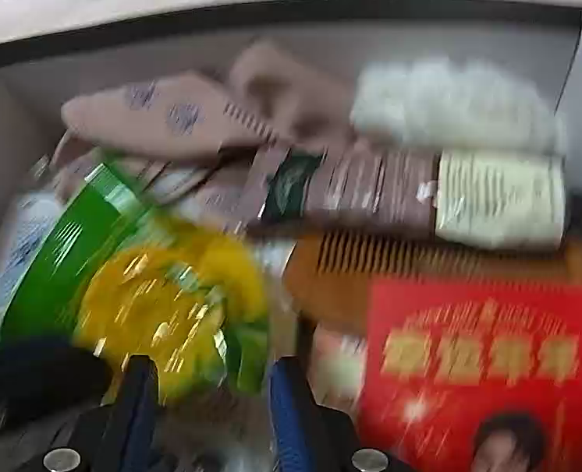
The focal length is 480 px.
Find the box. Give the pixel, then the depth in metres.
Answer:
[296, 12], 0.176 metres

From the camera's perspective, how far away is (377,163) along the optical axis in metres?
0.18

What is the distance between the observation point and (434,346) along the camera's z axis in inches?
6.12

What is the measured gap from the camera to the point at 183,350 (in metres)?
0.13

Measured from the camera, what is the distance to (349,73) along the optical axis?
200mm

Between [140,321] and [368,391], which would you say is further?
[368,391]

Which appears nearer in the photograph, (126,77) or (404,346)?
(404,346)

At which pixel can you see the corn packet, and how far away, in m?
(155, 289), 0.136 m

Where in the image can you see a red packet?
(483, 375)

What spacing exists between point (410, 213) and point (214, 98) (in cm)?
10.2

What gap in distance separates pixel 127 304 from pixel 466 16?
0.16m

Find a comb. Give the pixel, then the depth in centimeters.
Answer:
(436, 258), 17.4 centimeters

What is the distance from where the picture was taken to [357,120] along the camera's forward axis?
19.9cm

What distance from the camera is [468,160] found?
0.17 metres

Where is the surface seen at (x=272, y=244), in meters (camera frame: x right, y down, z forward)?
(-0.007, 0.003, 0.194)

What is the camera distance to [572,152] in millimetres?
186

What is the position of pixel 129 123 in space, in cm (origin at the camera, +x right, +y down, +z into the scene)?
(-7.4, -5.3, 21.1)

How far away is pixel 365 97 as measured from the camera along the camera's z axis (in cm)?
19.5

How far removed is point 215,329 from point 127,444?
5.4 centimetres

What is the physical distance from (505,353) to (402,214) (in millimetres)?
61

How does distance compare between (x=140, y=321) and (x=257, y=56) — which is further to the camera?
(x=257, y=56)
